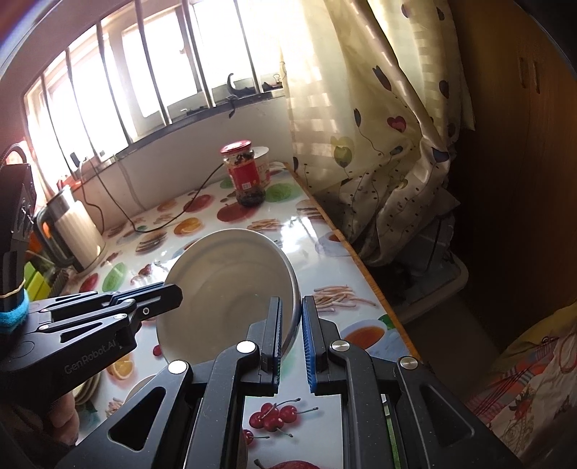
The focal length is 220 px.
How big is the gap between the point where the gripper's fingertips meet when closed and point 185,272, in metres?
0.092

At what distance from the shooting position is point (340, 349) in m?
0.075

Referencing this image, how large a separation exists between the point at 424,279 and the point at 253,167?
0.574m

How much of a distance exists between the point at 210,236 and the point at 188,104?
1.999ft

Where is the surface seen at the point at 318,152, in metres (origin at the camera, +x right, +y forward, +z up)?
(0.075, 0.506, 0.226)

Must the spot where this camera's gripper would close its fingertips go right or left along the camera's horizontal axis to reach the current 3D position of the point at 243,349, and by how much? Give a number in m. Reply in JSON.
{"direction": "left", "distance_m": 0.018}

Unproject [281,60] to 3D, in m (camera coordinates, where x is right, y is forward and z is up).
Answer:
(-0.016, 0.404, 0.453)

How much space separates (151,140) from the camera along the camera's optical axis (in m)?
0.514

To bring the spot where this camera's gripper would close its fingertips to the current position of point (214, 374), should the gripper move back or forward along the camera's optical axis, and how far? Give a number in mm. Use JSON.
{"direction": "back", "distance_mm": 68}

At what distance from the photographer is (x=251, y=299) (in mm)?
166

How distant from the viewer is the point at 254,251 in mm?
160

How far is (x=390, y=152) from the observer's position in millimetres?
453

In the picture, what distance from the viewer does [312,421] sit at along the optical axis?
15.8cm

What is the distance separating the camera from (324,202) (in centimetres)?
58.0

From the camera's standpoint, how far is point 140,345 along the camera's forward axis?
0.252 m

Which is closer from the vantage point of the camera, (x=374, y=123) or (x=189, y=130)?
(x=374, y=123)

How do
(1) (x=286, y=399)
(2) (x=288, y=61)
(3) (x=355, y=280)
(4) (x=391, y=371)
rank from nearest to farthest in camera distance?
1. (4) (x=391, y=371)
2. (1) (x=286, y=399)
3. (3) (x=355, y=280)
4. (2) (x=288, y=61)

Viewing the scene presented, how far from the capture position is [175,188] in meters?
0.624

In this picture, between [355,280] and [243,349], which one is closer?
[243,349]

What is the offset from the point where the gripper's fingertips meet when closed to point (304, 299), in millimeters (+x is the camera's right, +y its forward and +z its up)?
(8, -11, 7)

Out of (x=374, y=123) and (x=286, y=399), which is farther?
(x=374, y=123)

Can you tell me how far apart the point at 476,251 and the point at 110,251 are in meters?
1.230

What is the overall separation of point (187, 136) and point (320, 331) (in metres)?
0.650

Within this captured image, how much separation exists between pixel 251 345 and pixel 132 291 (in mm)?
115

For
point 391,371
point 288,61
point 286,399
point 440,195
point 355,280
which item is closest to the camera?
point 391,371

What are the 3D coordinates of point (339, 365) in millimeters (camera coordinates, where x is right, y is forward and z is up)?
(19, 71, -44)

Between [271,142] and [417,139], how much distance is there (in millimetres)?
411
